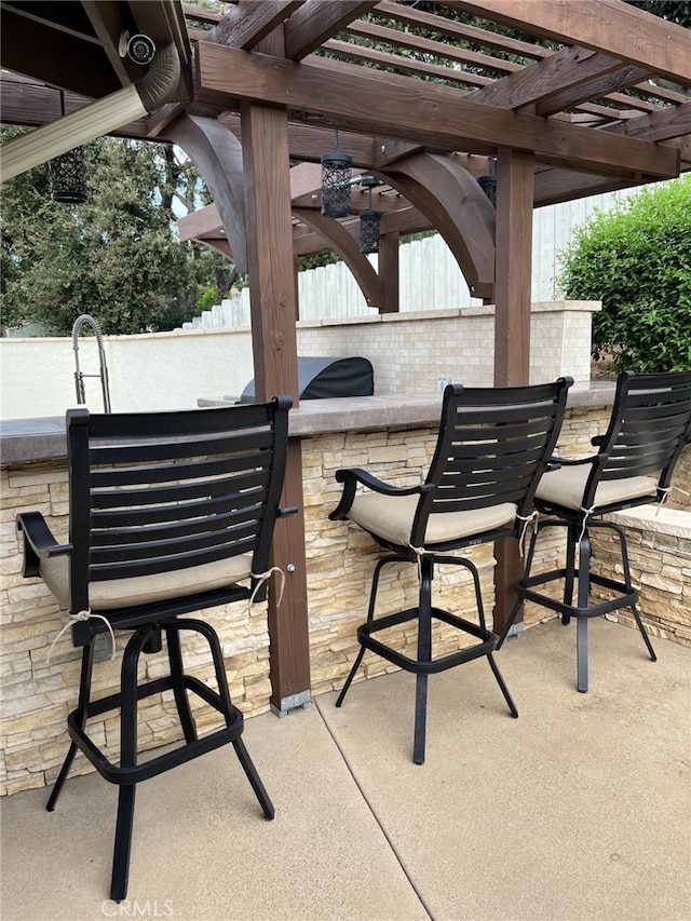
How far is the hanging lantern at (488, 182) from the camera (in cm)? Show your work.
Endpoints: (492, 158), (492, 205)
Actual span ≈ 27.3 cm
Span in pixels = 205 − 158 = 47 px
Focal length ≈ 660 px
Distance = focal length × actual span ÷ span in pixels = 660 × 27.3 ÷ 47 = 383.4 cm
